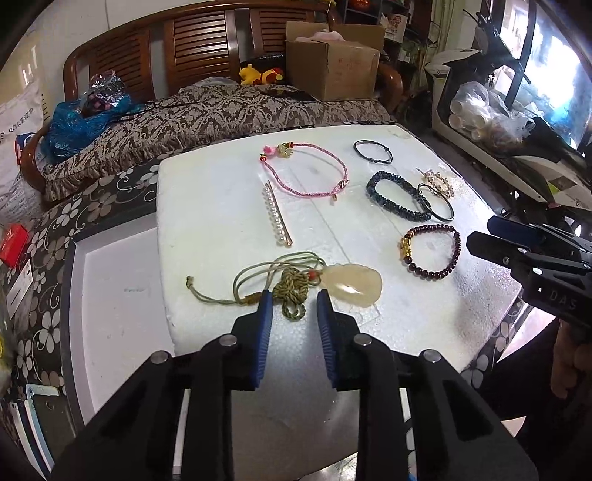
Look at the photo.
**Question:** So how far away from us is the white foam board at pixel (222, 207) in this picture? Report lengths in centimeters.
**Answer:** ~17.1 cm

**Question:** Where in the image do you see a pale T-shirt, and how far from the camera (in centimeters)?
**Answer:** can't see any pale T-shirt

